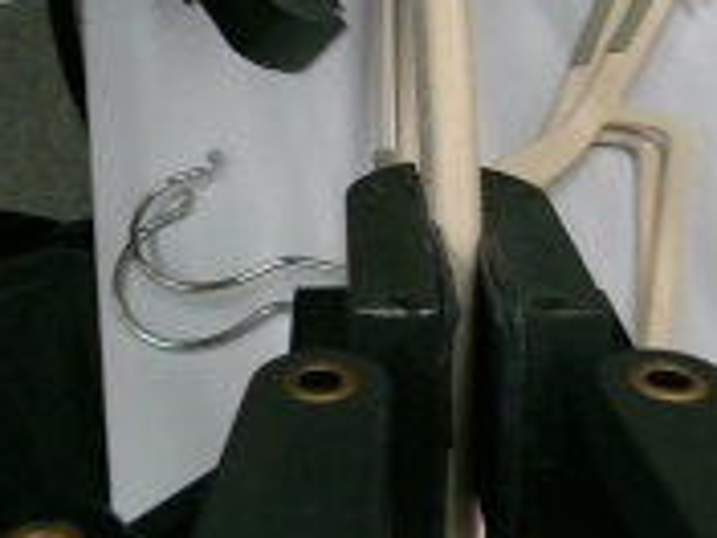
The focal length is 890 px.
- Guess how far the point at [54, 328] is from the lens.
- 38.0 centimeters.
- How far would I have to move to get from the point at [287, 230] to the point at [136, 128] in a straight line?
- 6.6 centimeters.
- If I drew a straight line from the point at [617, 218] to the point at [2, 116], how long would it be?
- 114.0 centimeters.
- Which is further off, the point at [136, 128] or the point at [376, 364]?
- The point at [136, 128].
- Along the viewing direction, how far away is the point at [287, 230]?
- 26.1 centimeters.
